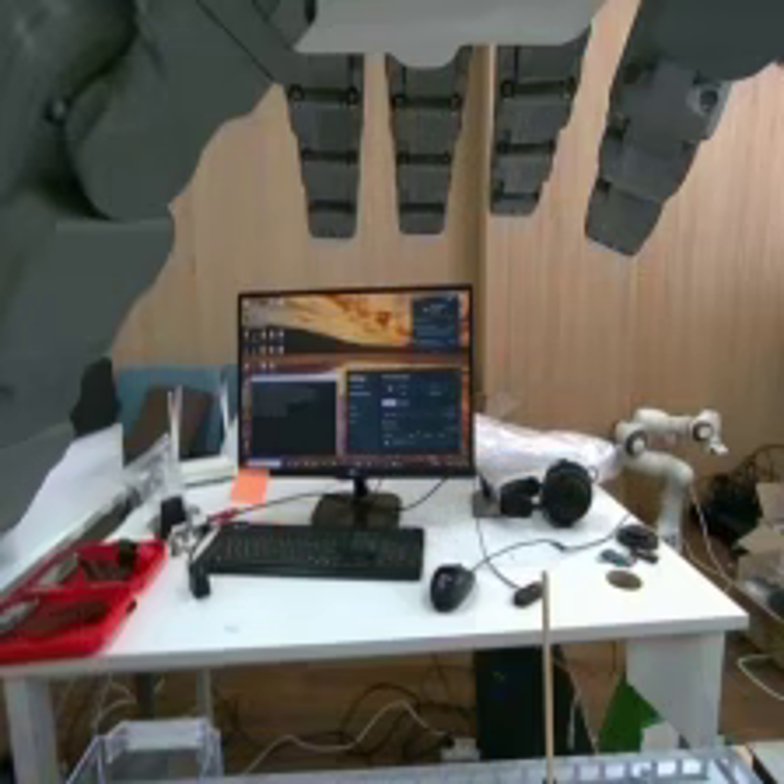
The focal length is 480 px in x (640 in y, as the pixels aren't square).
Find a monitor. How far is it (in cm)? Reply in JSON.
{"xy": [355, 383], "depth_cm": 105.2}
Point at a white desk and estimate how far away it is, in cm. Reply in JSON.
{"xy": [575, 603], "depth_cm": 77.9}
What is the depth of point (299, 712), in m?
1.627
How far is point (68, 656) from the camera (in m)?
0.684
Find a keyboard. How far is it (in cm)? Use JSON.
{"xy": [313, 551], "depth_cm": 91.7}
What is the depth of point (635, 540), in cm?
93.5
